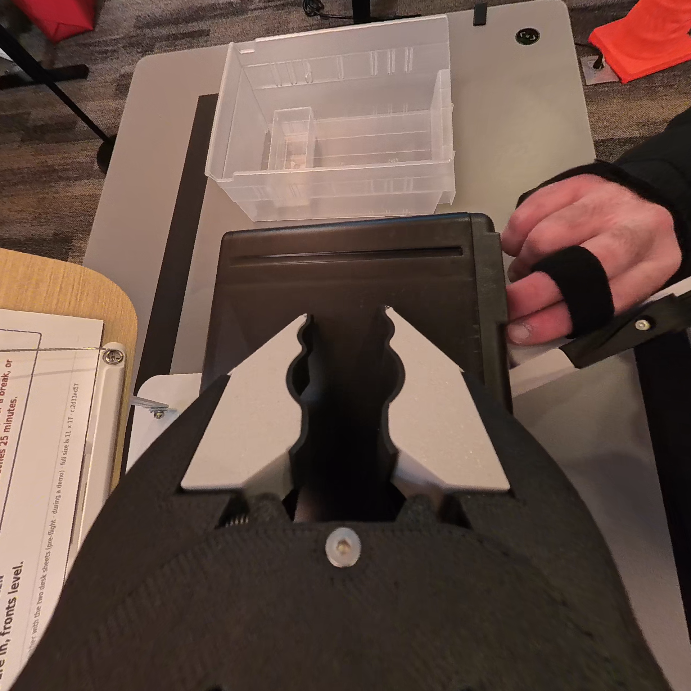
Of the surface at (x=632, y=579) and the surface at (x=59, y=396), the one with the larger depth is the surface at (x=632, y=579).
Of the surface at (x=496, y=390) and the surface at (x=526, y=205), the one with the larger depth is the surface at (x=526, y=205).
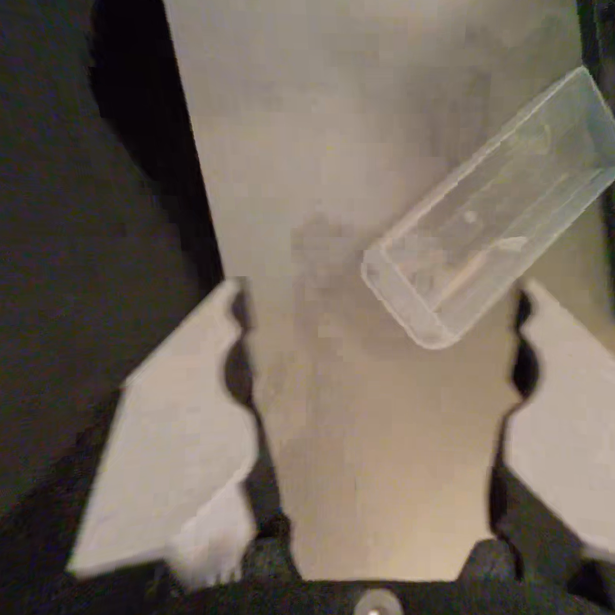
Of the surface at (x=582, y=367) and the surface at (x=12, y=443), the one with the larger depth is the surface at (x=12, y=443).
